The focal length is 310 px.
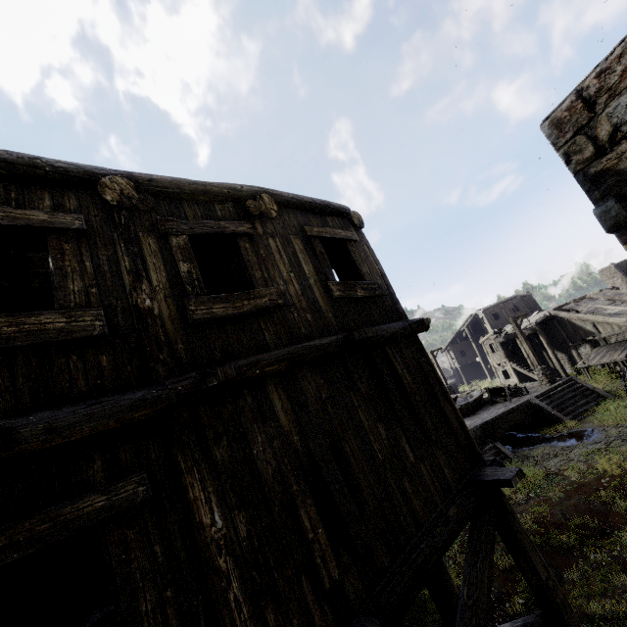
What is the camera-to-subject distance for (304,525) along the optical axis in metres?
3.14

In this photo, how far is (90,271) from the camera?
10.6 feet

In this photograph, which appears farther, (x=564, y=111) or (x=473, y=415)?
(x=473, y=415)

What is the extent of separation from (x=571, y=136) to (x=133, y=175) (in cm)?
489

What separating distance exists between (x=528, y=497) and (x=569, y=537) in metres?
2.15

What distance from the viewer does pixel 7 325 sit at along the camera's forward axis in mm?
2576

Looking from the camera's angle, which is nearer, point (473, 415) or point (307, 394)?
point (307, 394)

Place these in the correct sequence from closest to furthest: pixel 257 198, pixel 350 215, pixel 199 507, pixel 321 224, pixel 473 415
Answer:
1. pixel 199 507
2. pixel 257 198
3. pixel 321 224
4. pixel 350 215
5. pixel 473 415

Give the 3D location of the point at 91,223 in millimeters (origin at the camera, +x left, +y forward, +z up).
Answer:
(2466, 3484, 996)

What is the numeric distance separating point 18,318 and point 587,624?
11.3 meters

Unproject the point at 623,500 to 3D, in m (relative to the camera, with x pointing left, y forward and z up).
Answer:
(-9.98, 10.09, -6.01)

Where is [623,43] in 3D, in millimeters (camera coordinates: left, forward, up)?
(-2517, 2545, 2191)

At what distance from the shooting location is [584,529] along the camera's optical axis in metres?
9.58

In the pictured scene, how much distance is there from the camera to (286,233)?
524 centimetres

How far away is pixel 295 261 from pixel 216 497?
11.2 feet

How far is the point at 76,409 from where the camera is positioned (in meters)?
2.55

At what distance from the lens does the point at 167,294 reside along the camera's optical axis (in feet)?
11.8

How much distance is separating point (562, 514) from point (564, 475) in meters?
2.58

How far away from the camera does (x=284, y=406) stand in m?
3.72

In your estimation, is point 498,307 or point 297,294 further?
point 498,307

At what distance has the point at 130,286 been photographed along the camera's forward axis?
3379 mm

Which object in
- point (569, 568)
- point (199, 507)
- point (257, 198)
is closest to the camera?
point (199, 507)

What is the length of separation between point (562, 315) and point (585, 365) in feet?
16.8
